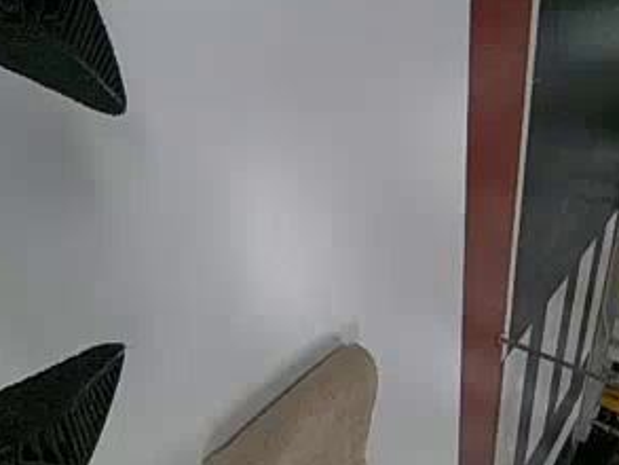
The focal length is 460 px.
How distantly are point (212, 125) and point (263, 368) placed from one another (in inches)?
7.46

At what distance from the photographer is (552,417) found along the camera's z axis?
5180 millimetres

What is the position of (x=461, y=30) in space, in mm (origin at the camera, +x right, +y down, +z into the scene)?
(150, -200, 450)

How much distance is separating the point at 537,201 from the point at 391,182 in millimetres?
3252

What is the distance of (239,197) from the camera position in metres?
0.30

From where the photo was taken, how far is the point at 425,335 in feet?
1.80

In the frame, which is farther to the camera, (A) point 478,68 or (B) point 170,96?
(A) point 478,68

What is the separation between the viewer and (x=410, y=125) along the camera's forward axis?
16.67 inches

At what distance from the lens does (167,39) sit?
239 mm

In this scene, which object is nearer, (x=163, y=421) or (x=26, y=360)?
(x=26, y=360)

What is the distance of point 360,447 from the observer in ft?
1.47

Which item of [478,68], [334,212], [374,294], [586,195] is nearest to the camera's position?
[334,212]

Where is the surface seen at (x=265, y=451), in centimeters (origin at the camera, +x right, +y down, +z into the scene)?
(-3.3, 16.1, 33.6)

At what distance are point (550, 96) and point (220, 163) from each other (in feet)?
10.81

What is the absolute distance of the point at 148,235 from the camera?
0.26 meters

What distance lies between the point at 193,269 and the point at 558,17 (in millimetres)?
3307

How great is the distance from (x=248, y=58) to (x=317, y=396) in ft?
0.86

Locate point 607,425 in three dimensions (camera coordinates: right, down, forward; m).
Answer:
(4.509, 2.931, 6.917)

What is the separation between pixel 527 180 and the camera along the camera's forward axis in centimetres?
303.0

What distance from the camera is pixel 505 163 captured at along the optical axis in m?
2.77

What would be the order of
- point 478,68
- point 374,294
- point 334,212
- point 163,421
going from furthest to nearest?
point 478,68, point 374,294, point 334,212, point 163,421

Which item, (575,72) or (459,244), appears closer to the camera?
(459,244)

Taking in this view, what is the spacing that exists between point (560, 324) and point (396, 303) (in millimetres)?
4808
